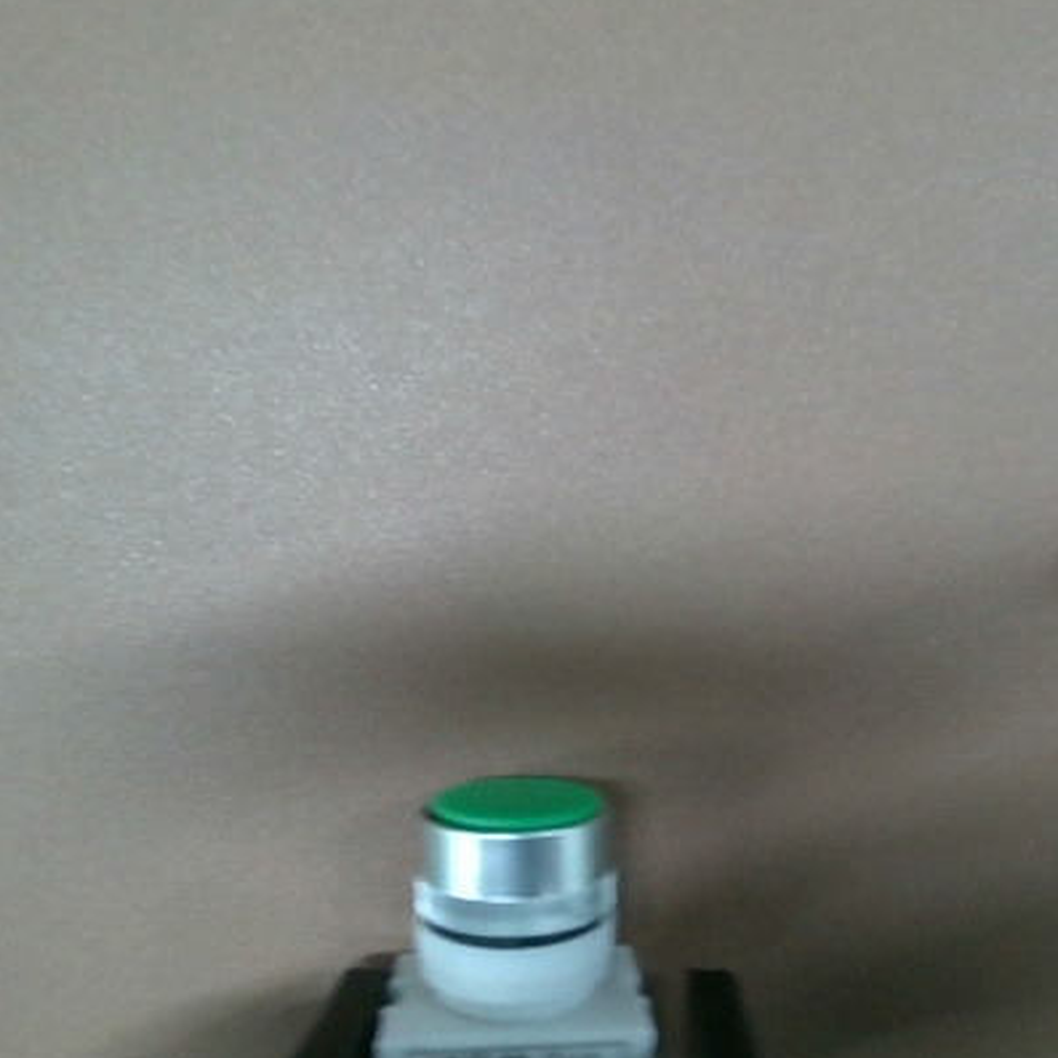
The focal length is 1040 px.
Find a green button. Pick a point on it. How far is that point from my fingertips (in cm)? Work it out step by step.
Where the fingertips would meet: pixel (537, 1028), depth ≈ 16.4 cm
Green button: pixel (491, 800), depth ≈ 15.2 cm
Forward = object depth − fingertip depth = 15.2 − 16.4 = -1.2 cm
Right of the fingertips ≈ -0.6 cm
Down from the fingertips ≈ -3.8 cm
Straight-line distance = √(forward² + right² + down²) = √((-1.2)² + (-0.6)² + (-3.8)²) = 4.0 cm
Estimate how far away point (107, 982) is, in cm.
15.9
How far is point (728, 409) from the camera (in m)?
0.160
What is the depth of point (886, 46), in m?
0.156
